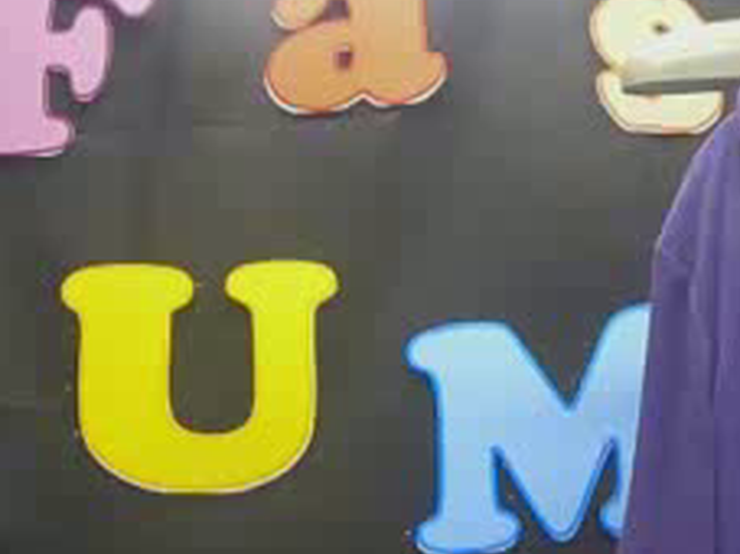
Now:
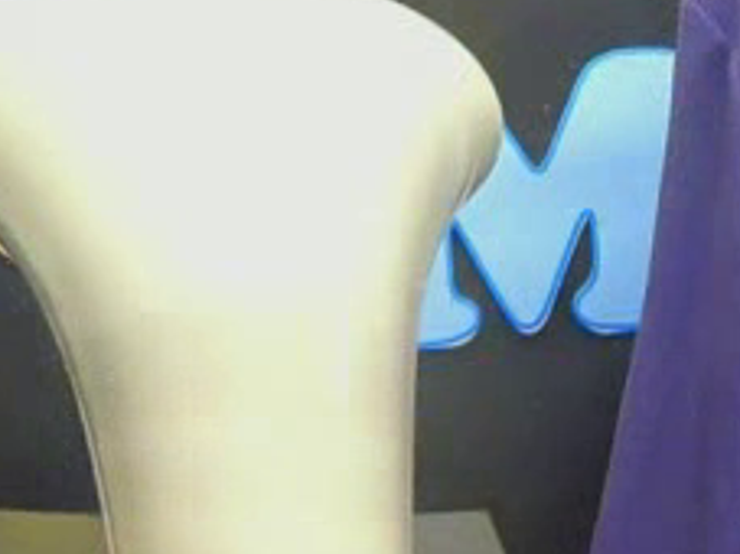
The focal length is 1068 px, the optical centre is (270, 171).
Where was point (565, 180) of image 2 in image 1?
[590, 413]
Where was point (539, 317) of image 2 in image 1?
[570, 527]
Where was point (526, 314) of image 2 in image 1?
[559, 524]
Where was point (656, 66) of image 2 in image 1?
[649, 309]
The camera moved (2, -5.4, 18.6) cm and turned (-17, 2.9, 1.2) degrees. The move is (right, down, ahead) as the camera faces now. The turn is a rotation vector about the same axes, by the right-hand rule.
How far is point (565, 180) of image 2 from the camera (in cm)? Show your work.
Same point in image 1: (590, 413)
Lens distortion: too large to triangulate
Estimated depth ≈ 98.6 cm
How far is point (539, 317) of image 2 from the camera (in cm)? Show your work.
Same point in image 1: (570, 527)
Lens distortion: too large to triangulate
Estimated depth ≈ 97.4 cm
